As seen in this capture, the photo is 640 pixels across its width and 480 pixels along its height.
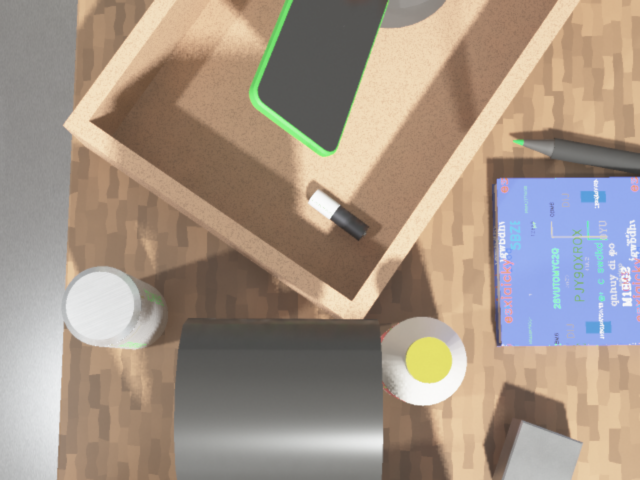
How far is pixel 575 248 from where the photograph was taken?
32.07 inches

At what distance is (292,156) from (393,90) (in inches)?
3.83

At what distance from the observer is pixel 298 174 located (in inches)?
33.21

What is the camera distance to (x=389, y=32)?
0.858 metres

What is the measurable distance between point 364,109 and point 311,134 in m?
0.134

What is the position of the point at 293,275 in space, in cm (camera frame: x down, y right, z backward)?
(2.6, -1.9, -76.2)

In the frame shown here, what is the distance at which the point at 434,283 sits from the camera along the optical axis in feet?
2.744

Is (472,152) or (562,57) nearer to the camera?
(472,152)

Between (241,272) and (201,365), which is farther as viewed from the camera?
(241,272)

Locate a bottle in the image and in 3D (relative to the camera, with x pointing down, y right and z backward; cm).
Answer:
(422, 361), at (7.8, 6.6, -68.5)

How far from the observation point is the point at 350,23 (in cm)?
77.2

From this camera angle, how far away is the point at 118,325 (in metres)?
0.699

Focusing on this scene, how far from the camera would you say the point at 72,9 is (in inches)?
69.27

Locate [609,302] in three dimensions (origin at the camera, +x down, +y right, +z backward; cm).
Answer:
(4.8, 22.1, -81.0)

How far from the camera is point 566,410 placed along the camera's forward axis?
0.824 m

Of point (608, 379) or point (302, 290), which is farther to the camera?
point (608, 379)

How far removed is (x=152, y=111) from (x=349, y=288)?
0.212m

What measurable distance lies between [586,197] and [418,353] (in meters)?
0.223
